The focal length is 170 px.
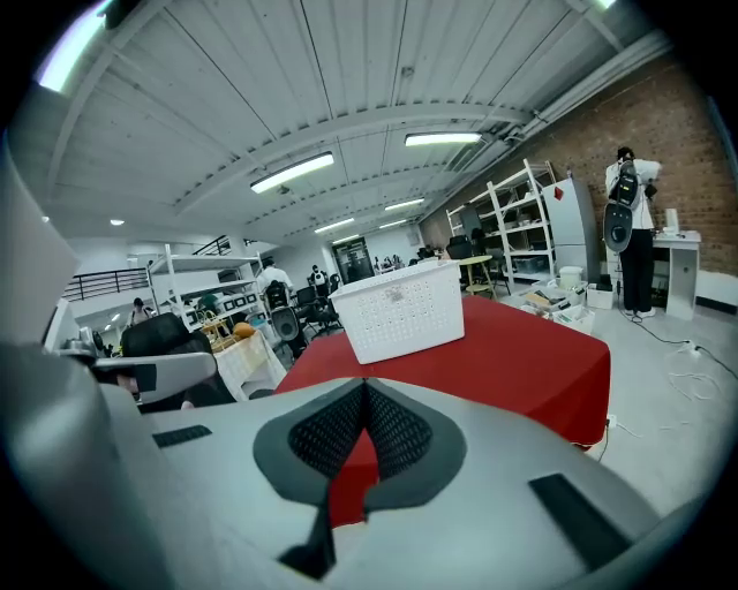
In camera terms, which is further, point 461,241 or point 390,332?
point 461,241

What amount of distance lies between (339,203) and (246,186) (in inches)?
100.23

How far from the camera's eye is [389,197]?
4.865m

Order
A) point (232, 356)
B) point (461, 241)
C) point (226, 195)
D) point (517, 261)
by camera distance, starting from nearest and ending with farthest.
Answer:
point (232, 356) → point (226, 195) → point (517, 261) → point (461, 241)

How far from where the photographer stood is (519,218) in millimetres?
2606

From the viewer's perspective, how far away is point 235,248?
10.801 feet

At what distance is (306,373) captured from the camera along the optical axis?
508 mm

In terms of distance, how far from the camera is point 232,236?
3222mm

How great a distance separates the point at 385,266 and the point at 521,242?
382.6 cm

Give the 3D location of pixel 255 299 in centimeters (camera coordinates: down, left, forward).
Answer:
(12.8, 222.7, 310.6)

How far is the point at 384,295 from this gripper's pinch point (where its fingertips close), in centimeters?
32.3

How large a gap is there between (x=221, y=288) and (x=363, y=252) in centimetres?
421.1

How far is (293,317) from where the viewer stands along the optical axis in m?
2.284

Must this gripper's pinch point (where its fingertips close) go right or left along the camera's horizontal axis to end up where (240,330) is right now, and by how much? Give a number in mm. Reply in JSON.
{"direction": "left", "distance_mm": 1147}

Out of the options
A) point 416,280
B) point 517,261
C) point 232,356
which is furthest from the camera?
point 517,261

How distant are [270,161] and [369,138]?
1524 millimetres

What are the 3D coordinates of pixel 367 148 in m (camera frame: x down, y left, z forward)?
(-2.399, 0.009, 2.401)

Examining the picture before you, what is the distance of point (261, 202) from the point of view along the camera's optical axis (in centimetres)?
298.6

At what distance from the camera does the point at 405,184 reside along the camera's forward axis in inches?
164.02

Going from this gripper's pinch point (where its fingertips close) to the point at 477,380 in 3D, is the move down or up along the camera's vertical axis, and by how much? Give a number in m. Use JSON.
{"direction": "down", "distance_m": 0.117}

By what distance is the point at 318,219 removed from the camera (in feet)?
16.591

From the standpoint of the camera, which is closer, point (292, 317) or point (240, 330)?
point (240, 330)

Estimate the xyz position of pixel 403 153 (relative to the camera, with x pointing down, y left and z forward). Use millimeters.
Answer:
(-2641, -669, 2764)

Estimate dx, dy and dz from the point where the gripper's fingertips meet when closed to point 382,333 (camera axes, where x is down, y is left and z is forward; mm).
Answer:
(54, -44, 337)

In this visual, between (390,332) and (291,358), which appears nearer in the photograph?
(390,332)

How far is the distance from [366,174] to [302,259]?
3.412 meters

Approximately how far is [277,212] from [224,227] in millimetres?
1262
